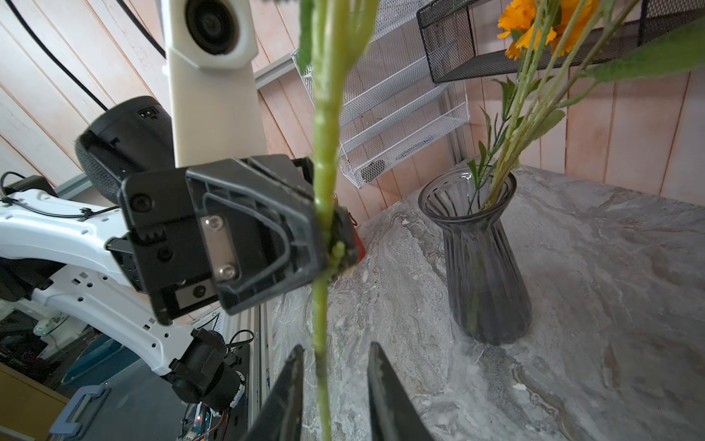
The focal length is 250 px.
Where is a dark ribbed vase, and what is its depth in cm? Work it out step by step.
Pixel: (490, 304)
Endpoints: (464, 167), (485, 342)
Size in the image = √((485 − 464)² + (342 − 167)²) = 176 px
Real size ≈ 22.7 cm
Depth = focal length × real size / size in the image = 250 × 22.7 / 176 = 32.2 cm
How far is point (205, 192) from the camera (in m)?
0.105
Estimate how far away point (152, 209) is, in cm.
10.6
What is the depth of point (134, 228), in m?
0.106
